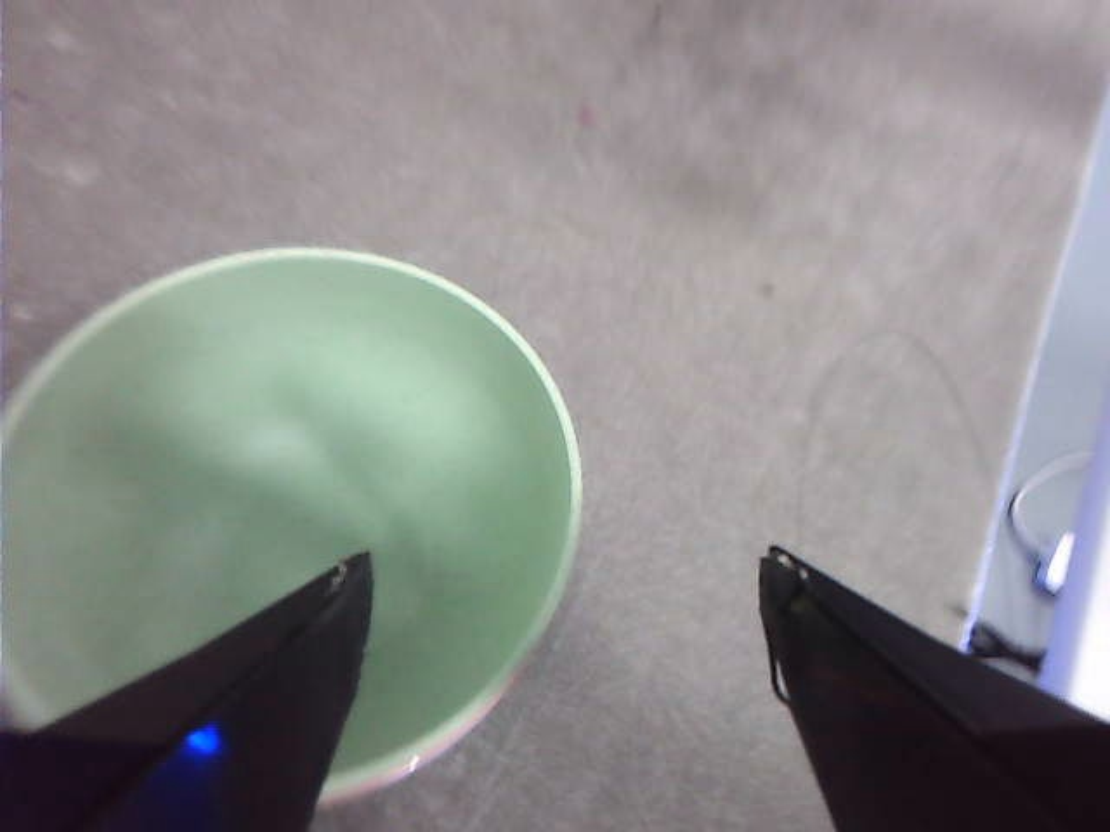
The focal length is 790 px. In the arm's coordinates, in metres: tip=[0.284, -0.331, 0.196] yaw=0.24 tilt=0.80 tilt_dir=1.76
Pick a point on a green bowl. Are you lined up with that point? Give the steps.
Green bowl: at (271, 415)
Going straight down, the gripper lands at: (546, 697)
Gap right in the image ≈ -0.101 m
Gap up in the image ≈ 0.092 m
Image right, in the arm's axes = (cos(yaw), sin(yaw)) = (cos(0.24), sin(0.24)) = (0.971, 0.238)
Image up, in the arm's axes = (-sin(yaw), cos(yaw)) = (-0.238, 0.971)
Move = gap right * image right + gap up * image up = -0.101 * (0.971, 0.238) + 0.092 * (-0.238, 0.971) = (-0.120, 0.065) m
New position = tip + move = (0.284, -0.331) + (-0.120, 0.065) = (0.164, -0.266) m
Distance to move = sqrt((-0.120)^2 + 0.065^2) = 0.136 m
Lined up (within 0.02 m)? 0.136 >= 0.02, so no
